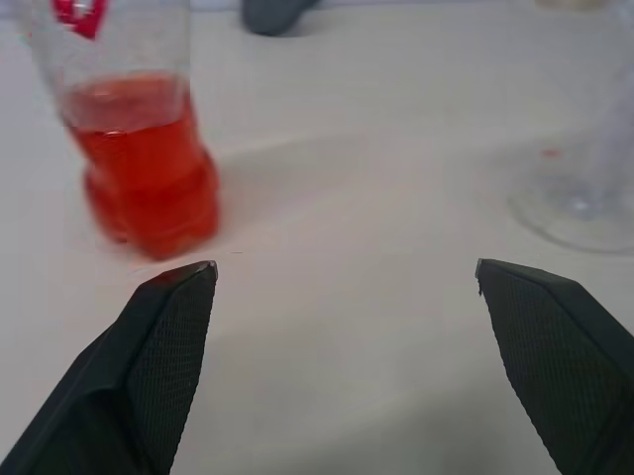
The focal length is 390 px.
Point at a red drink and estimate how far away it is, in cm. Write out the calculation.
Pixel: (135, 208)
Opposite edges: (86, 183), (203, 146)
Span in the image = sqrt((203 - 86)^2 + (183 - 146)^2) = 123 px
True span ≈ 5.5 cm
Depth = focal length * true span / span in the image = 390 * 5.5 / 123 = 17.4 cm
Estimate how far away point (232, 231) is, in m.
0.205
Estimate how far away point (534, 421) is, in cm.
7.6
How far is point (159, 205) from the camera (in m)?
0.173
